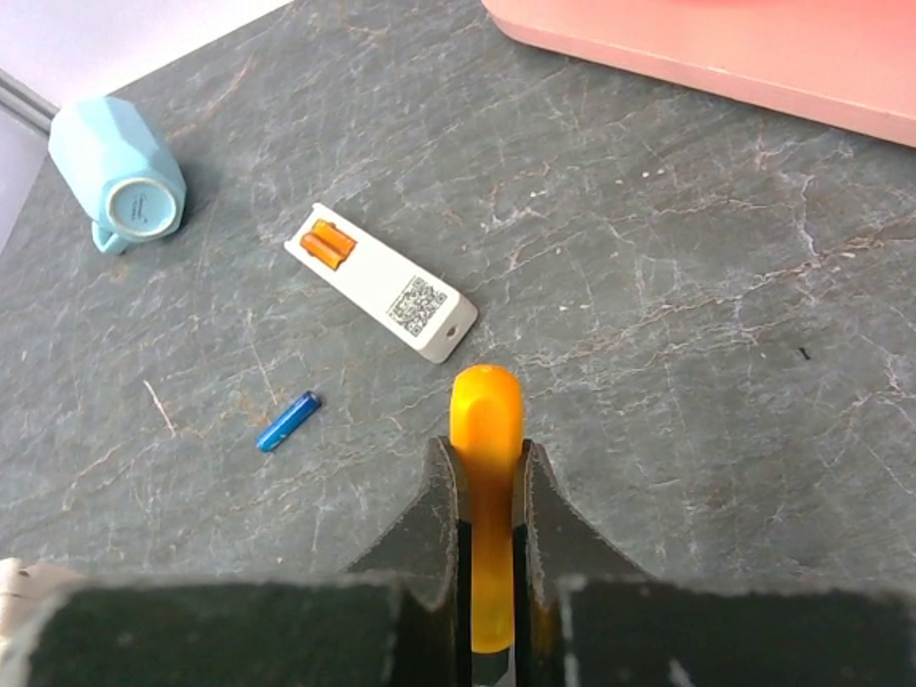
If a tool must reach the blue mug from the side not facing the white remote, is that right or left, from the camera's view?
left
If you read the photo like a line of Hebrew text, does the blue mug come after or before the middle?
after
